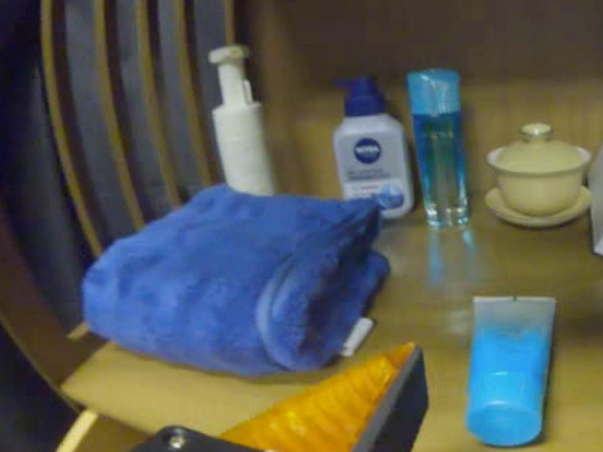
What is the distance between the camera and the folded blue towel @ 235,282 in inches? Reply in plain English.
That's 9.6 inches.
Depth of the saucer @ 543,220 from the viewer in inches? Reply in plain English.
12.6 inches, roughly.
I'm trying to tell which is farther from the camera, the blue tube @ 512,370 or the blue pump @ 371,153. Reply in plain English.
That would be the blue pump.
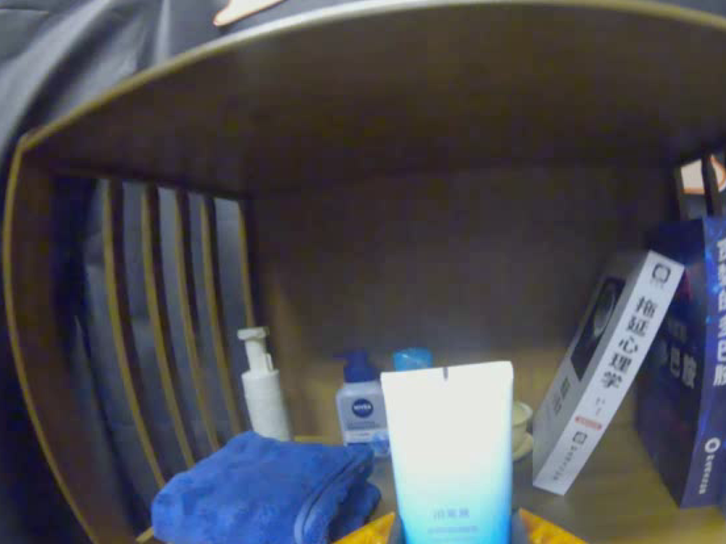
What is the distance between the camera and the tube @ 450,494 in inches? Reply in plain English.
That's 4.0 inches.
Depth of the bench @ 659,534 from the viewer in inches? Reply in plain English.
7.9 inches, roughly.
